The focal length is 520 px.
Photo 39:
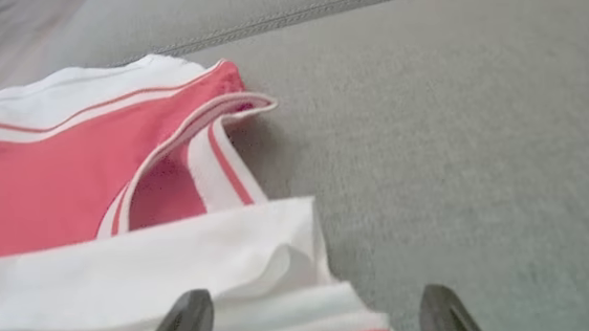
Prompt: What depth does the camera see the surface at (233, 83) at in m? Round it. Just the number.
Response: 0.26

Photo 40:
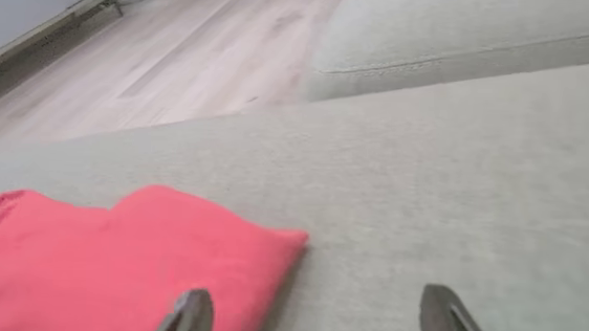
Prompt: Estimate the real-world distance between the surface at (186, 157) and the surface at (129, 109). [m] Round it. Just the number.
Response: 1.42

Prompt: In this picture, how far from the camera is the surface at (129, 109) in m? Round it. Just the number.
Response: 1.66

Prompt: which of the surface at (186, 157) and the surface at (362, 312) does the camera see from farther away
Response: surface at (186, 157)

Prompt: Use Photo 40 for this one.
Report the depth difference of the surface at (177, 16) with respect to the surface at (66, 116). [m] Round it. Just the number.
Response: 0.78

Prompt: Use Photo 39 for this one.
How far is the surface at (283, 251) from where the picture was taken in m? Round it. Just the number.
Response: 0.14

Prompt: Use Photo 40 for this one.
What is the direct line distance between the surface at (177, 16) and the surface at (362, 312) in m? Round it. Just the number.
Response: 2.57

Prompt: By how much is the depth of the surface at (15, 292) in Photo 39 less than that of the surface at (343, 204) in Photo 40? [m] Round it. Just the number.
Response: 0.07

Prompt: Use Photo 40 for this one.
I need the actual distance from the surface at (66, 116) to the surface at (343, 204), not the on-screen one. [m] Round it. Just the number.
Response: 1.76

